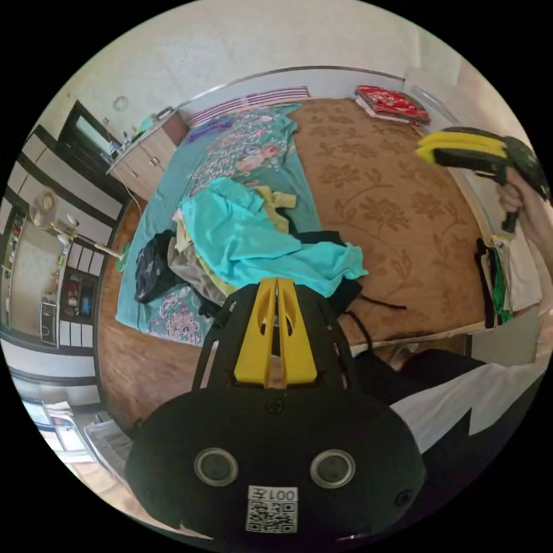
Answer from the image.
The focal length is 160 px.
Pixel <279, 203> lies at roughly 31.8 centimeters from the camera.
